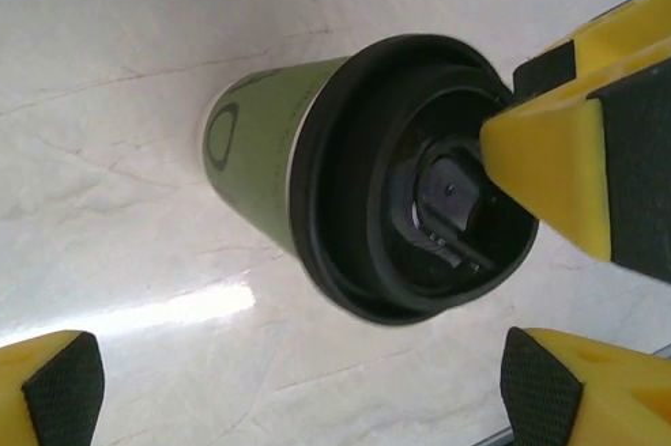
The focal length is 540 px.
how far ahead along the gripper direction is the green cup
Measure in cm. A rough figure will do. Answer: 5
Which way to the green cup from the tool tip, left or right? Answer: right
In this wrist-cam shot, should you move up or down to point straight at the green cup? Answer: up
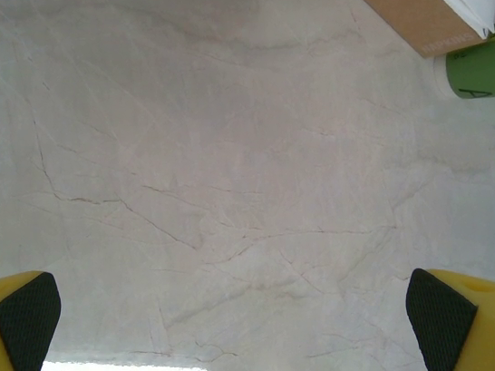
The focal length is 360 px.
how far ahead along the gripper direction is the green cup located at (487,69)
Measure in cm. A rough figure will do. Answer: 27
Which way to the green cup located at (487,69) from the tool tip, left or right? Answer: right
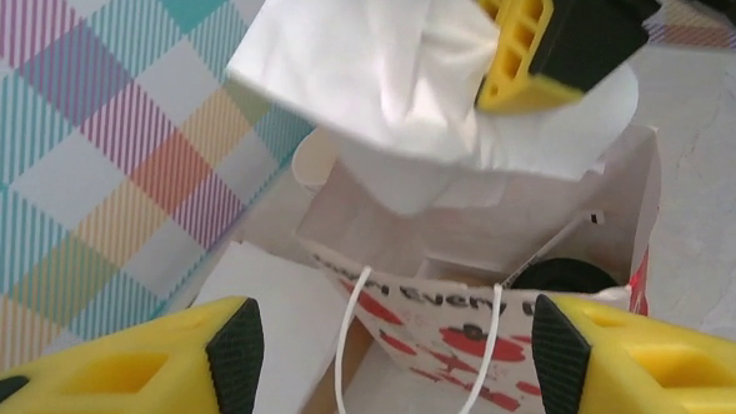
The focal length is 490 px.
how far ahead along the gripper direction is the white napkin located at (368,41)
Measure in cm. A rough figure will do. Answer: 10
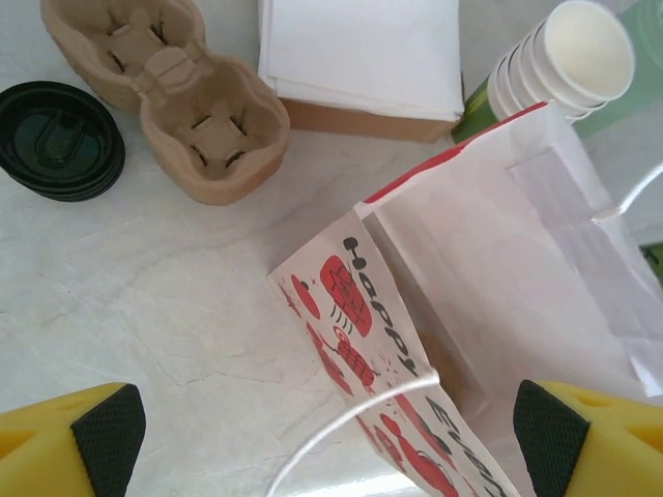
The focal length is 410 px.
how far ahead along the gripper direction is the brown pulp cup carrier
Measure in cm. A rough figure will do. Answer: 31
